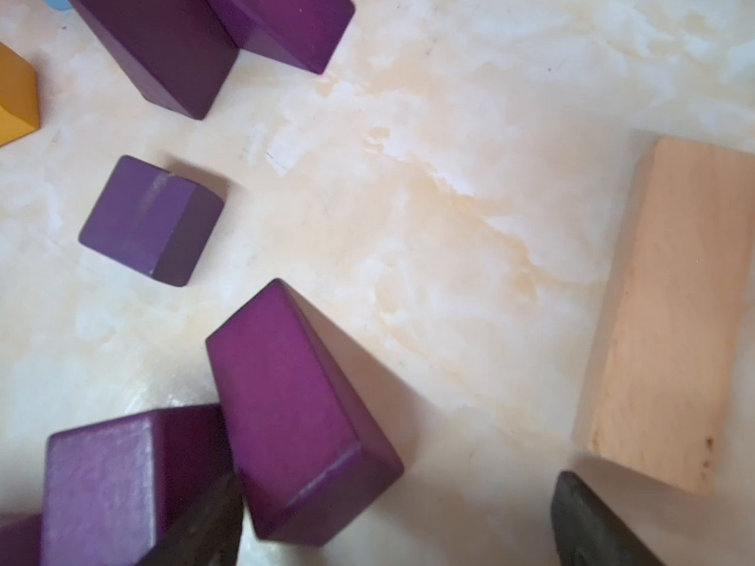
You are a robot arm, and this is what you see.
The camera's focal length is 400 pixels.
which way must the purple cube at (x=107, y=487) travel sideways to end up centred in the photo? Right.
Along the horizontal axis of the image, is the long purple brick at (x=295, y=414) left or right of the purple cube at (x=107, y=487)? Right.
